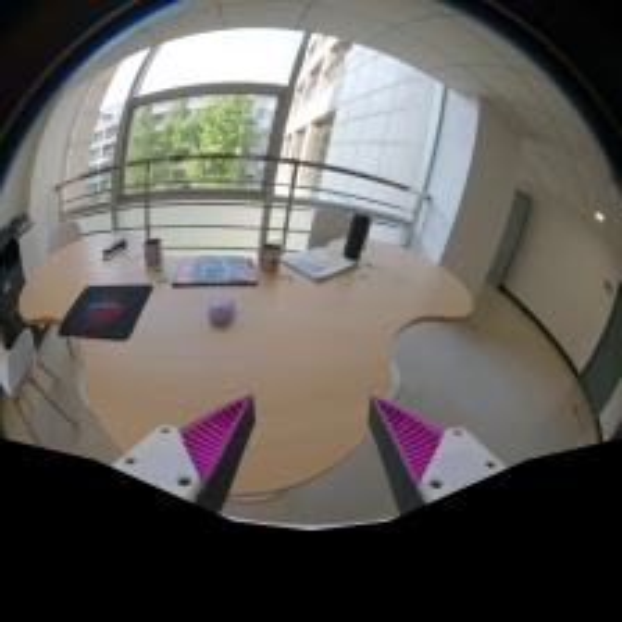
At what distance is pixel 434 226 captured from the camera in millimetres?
2096

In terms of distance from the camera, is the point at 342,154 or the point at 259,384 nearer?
the point at 259,384

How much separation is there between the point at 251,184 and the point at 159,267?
4.821ft

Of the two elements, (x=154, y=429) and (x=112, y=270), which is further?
(x=112, y=270)

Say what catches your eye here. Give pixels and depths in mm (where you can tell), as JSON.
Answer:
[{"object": "mouse", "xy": [223, 312], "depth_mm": 555}, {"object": "large window", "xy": [201, 134]}, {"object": "book", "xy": [215, 273], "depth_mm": 746}, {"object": "open laptop", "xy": [331, 256], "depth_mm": 1033}, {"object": "dark mat", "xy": [106, 309], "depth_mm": 495}]

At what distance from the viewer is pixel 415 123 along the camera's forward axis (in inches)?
77.98

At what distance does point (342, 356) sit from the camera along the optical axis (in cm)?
55.5

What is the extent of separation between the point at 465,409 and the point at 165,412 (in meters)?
1.886

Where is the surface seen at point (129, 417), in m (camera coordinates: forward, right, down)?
(0.302, -0.323, 0.191)

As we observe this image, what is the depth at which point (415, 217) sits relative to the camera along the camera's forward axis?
2.288 metres

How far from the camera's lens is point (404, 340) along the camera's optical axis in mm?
2045

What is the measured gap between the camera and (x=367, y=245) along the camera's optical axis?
1322 millimetres

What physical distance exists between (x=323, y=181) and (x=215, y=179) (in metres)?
0.953

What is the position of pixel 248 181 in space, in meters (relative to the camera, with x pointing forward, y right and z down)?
(1.806, -0.533, -1.086)

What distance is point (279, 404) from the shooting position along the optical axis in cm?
41.8

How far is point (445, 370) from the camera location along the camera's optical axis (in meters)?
1.787

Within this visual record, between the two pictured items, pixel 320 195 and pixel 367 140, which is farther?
pixel 367 140

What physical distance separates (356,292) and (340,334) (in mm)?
250
